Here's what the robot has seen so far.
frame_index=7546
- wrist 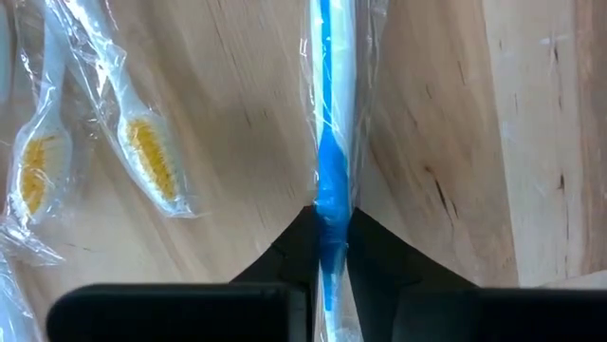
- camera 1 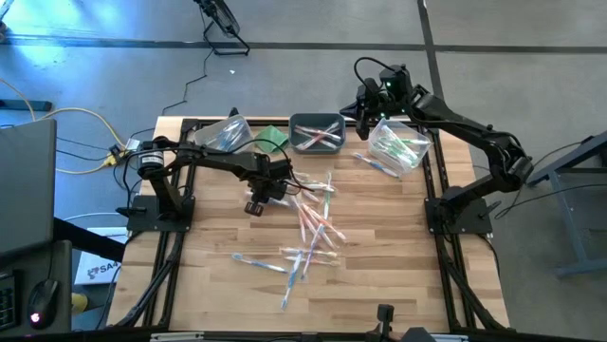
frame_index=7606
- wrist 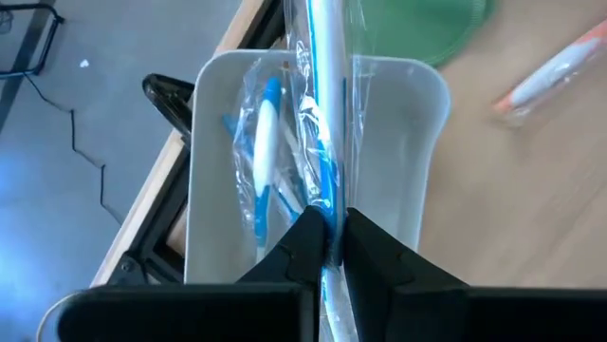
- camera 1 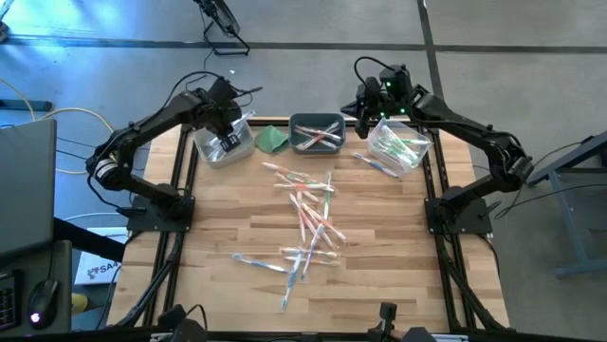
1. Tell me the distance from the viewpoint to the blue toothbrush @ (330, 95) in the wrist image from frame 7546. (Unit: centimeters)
9 cm
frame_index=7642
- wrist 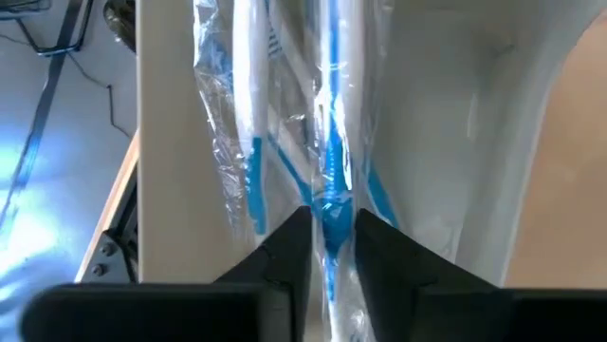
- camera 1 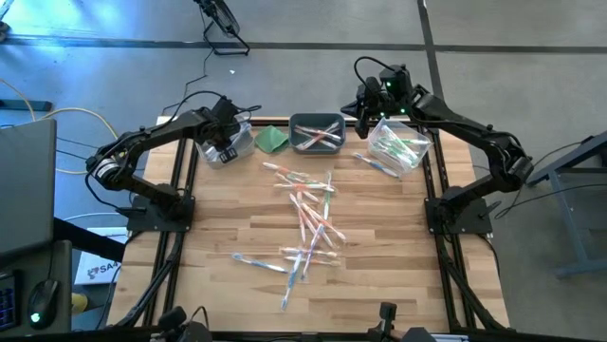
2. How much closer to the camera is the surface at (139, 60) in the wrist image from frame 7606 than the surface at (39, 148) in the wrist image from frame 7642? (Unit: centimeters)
31 cm
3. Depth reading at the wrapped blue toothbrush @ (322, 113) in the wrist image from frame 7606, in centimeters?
10 cm
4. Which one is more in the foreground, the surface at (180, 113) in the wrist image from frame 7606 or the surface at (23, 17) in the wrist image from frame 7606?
The surface at (180, 113) in the wrist image from frame 7606
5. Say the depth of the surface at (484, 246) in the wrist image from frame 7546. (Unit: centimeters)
11 cm
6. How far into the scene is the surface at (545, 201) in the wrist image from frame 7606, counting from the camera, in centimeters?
21 cm
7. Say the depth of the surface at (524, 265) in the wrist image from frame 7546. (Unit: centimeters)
11 cm
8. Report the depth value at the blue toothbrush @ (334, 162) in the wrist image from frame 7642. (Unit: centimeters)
9 cm
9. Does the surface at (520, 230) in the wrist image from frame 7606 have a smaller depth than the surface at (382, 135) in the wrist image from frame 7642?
Nope
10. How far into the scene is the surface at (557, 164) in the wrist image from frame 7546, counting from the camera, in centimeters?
10 cm
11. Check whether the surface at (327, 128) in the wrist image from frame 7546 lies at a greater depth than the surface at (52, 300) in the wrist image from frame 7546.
Nope
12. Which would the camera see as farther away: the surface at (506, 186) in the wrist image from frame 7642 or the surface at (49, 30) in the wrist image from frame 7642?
The surface at (49, 30) in the wrist image from frame 7642
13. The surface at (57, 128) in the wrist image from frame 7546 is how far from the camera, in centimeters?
10 cm
